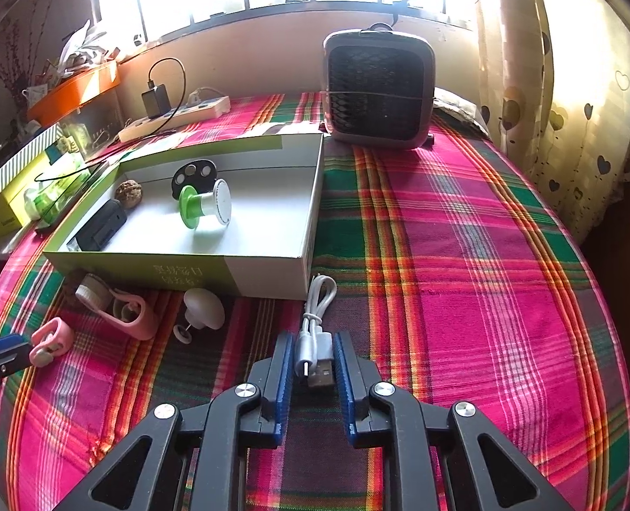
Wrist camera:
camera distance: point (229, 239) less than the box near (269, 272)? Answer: No.
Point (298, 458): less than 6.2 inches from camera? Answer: Yes.
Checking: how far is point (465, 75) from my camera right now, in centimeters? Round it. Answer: 42 centimeters.
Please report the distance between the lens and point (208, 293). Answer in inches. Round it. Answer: 5 inches.
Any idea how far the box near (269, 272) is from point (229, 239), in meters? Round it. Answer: 0.07 meters.
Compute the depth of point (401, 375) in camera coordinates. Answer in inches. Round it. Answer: 4 inches.
